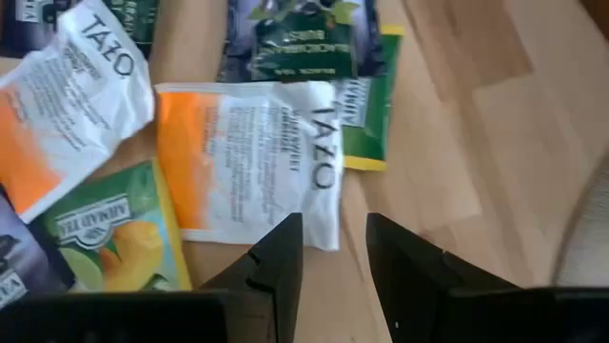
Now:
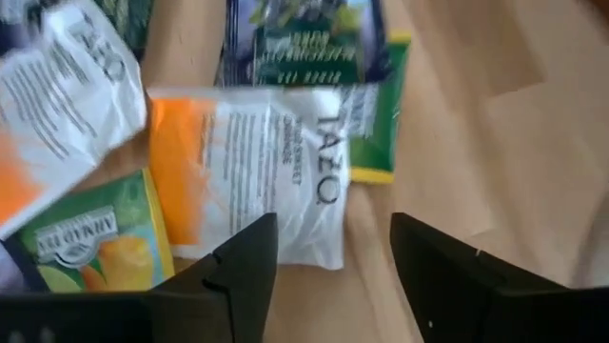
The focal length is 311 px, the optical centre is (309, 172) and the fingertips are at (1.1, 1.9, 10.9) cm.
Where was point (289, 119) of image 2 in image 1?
[286, 111]
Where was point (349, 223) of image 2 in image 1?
[343, 206]
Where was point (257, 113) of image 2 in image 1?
[256, 106]
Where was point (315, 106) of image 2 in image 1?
[310, 99]
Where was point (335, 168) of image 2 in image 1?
[330, 155]
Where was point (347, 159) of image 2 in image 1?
[341, 147]
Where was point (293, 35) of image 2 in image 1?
[290, 30]
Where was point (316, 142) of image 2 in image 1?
[312, 132]
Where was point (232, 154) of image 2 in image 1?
[234, 145]
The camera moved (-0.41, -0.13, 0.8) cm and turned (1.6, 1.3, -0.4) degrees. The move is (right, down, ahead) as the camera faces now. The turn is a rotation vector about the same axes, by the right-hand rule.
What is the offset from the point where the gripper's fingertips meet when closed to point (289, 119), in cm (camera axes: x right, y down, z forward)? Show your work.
Match in image 1: (286, 111)
Lens distortion: small
With the camera's turn undone = (286, 111) rotated by (-1.6, -1.3, 0.4) degrees = (279, 120)
Shift in x = 279 − 289 = -10 px
Pixels from centre = 279 − 309 = -30 px
Depth = (focal length × move right − pixels from centre × move ahead) ÷ shift = (311 × (-0.41) − (-30) × 0.8) ÷ (-10) = (-127.51 − (-24)) ÷ (-10) = -103.51 ÷ (-10) = 10.4 cm
Right of the camera = (x − centre x) × depth ÷ focal length = (289 − 309) × 10.4 ÷ 311 = -0.7 cm
Down from the camera = (y − centre y) × depth ÷ focal length = (119 − 172) × 10.4 ÷ 311 = -1.8 cm
Offset = (right, down, depth) − fingertips = (-0.7, -1.8, 10.4) − (1.1, 1.9, 10.9) = (-1.8, -3.7, -0.5) cm
Would the fingertips close on that exact spot? no
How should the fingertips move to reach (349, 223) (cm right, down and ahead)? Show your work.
Match in image 1: (343, 206)
Lens distortion: small
With the camera's turn undone = (343, 206) rotated by (-1.6, -1.3, 0.4) degrees = (336, 215)
Shift in x = 336 − 349 = -13 px
Pixels from centre = 336 − 309 = 27 px
Depth = (focal length × move right − pixels from centre × move ahead) ÷ shift = (311 × (-0.41) − 27 × 0.8) ÷ (-13) = (-127.51 − 21.6) ÷ (-13) = -149.11 ÷ (-13) = 11.5 cm
Right of the camera = (x − centre x) × depth ÷ focal length = (349 − 309) × 11.5 ÷ 311 = 1.5 cm
Down from the camera = (y − centre y) × depth ÷ focal length = (223 − 172) × 11.5 ÷ 311 = 1.9 cm
Offset = (right, down, depth) − fingertips = (1.5, 1.9, 11.5) − (1.1, 1.9, 10.9) = (0.4, 0.0, 0.6) cm
Would the fingertips close on that exact spot? maybe
